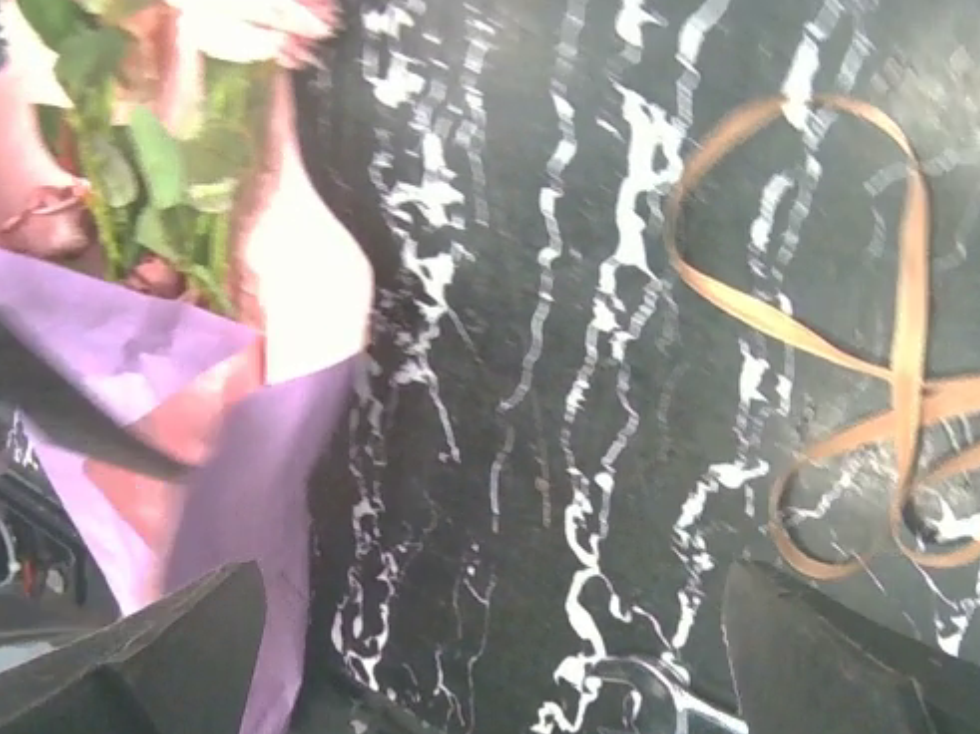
Measuring the gap starting at the bouquet at pixel (280, 278) and ending at the gripper, which direction would the ruler point, from the camera's view, right or left?
A. left
B. right
Answer: B
Would a small leftward step of the gripper, as seen by the wrist camera, shrink its side-to-side gap to the bouquet at pixel (280, 278)?
A. no
B. yes
Answer: B
To keep the flowers at pixel (154, 118) in the shot while discarding one half, left or right, which half goes?
A. right
B. left
Answer: A
